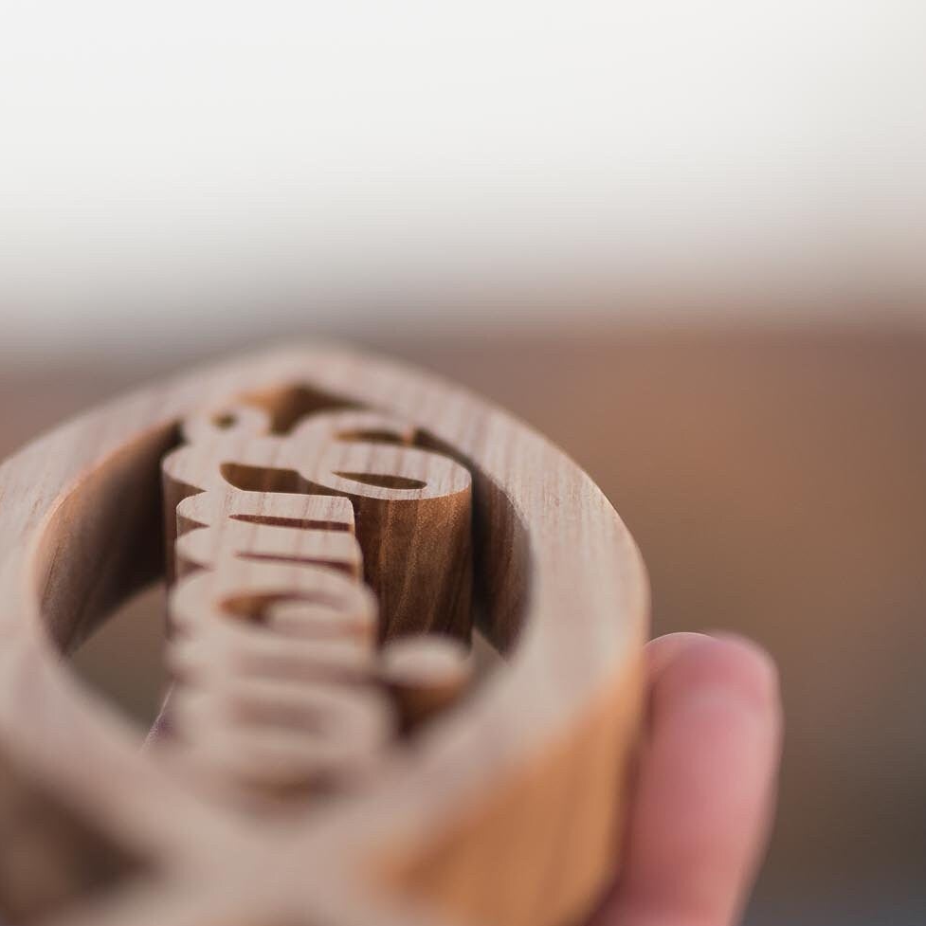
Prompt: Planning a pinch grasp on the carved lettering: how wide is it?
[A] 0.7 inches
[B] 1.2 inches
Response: B

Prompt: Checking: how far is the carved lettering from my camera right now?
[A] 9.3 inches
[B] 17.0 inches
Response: A

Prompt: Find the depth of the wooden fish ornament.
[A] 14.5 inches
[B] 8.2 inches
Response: B

